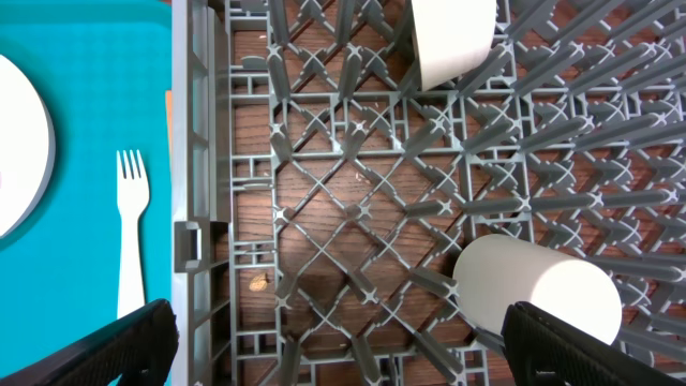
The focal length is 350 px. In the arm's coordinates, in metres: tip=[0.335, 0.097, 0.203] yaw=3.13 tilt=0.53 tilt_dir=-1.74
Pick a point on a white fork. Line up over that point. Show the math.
White fork: at (132, 177)
Spot straight below the gripper: (320, 254)
Gap right in the image ≈ -0.159 m
Gap up in the image ≈ 0.063 m
Image right, in the arm's axes = (cos(yaw), sin(yaw)) = (cos(3.13), sin(3.13)) = (-1.000, 0.012)
Image up, in the arm's axes = (-sin(yaw), cos(yaw)) = (-0.012, -1.000)
Move = gap right * image right + gap up * image up = -0.159 * (-1.000, 0.012) + 0.063 * (-0.012, -1.000) = (0.158, -0.065) m
Goal = tip + move = (0.335, 0.097) + (0.158, -0.065) = (0.493, 0.032) m
Length of the move = sqrt(0.158^2 + (-0.065)^2) = 0.171 m
Already lined up (within 0.02 m)? 0.171 >= 0.02, so no
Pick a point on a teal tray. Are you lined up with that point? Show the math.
Teal tray: at (89, 48)
Spot straight below the gripper: (320, 254)
Gap right in the image ≈ -0.204 m
Gap up in the image ≈ 0.178 m
Image right, in the arm's axes = (cos(yaw), sin(yaw)) = (cos(3.13), sin(3.13)) = (-1.000, 0.012)
Image up, in the arm's axes = (-sin(yaw), cos(yaw)) = (-0.012, -1.000)
Move = gap right * image right + gap up * image up = -0.204 * (-1.000, 0.012) + 0.178 * (-0.012, -1.000) = (0.202, -0.180) m
Goal = tip + move = (0.335, 0.097) + (0.202, -0.180) = (0.537, -0.083) m
Length of the move = sqrt(0.202^2 + (-0.180)^2) = 0.271 m
Lined up (within 0.02 m)? 0.271 >= 0.02, so no
